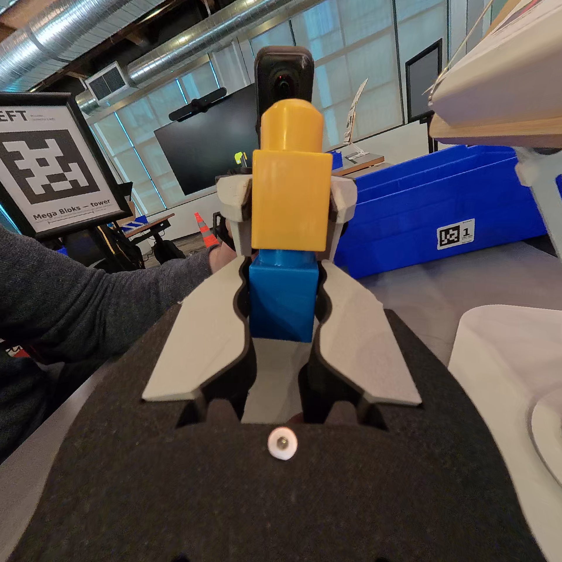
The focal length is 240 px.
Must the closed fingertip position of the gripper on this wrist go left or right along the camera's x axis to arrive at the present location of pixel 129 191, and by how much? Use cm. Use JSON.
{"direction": "left", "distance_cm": 160.6}

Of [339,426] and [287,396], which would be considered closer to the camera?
[339,426]

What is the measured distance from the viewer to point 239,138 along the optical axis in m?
3.340

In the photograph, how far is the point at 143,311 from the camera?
1.074ft

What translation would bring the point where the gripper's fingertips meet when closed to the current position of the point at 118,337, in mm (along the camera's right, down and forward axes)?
(-232, 91, 193)

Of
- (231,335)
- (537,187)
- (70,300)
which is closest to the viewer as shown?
(231,335)

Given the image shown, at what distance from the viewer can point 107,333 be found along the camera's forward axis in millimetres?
338

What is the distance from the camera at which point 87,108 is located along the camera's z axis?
403.2cm

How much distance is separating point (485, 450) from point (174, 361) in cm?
8.0

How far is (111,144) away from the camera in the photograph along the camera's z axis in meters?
4.842

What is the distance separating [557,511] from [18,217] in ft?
2.959

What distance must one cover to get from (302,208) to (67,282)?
37.3 cm

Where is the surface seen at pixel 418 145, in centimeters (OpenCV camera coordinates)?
(239.5, -235.9, 410.0)

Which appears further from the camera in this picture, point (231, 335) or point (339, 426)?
point (231, 335)

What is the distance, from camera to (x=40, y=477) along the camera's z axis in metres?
0.210

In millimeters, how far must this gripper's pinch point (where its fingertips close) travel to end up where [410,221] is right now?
212

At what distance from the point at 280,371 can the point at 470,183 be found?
11.01 inches

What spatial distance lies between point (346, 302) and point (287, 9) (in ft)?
17.471

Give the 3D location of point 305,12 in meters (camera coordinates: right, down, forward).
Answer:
(0.372, -4.132, 3.632)

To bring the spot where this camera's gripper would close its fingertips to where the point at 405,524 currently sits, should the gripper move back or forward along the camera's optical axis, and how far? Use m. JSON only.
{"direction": "back", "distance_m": 0.103}

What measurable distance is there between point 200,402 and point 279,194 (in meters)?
0.078

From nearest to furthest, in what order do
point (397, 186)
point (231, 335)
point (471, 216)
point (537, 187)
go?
1. point (231, 335)
2. point (537, 187)
3. point (471, 216)
4. point (397, 186)

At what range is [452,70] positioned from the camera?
114mm

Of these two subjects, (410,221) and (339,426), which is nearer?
(339,426)

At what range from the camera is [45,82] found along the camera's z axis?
335.2cm

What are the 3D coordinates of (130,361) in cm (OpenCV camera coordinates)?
(-4.4, 2.4, 6.9)

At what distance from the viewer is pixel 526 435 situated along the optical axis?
0.422 ft
